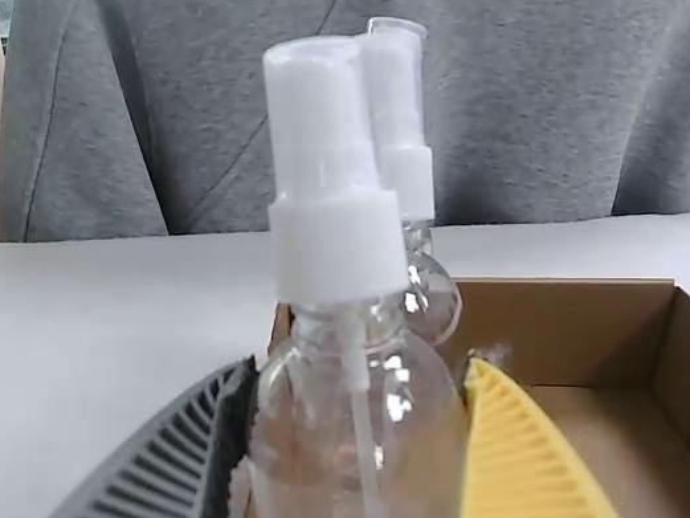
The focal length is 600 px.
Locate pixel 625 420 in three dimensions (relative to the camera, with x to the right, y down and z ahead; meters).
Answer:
(0.114, 0.066, 0.249)

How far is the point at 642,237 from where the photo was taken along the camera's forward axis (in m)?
0.407

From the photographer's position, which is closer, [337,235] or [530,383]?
[337,235]

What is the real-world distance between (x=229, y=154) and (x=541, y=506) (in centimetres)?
33.7

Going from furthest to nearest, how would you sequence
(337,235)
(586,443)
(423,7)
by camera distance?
(423,7) > (586,443) > (337,235)

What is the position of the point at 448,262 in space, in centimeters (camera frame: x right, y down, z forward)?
(6.5, 0.2, 37.9)

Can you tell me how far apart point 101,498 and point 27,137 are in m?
0.355

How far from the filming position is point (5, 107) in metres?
0.376

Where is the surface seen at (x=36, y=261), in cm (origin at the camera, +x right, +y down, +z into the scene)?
(-20.1, 0.2, 38.4)

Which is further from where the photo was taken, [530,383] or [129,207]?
[129,207]

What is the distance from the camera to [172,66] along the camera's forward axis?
1.184 feet

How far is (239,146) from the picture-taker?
15.19 inches

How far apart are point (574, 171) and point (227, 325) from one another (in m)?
0.261

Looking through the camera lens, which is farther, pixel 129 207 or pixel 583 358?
pixel 129 207

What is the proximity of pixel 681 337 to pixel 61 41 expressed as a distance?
352 millimetres

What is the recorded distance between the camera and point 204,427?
0.099 meters

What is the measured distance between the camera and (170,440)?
3.75 inches

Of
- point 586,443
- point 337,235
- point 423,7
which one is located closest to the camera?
point 337,235

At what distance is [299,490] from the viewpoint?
0.344 ft

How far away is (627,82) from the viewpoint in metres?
0.389

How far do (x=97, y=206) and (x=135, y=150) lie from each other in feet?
0.153

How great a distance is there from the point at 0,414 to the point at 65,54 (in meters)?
0.208

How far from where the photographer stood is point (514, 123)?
39.9 cm
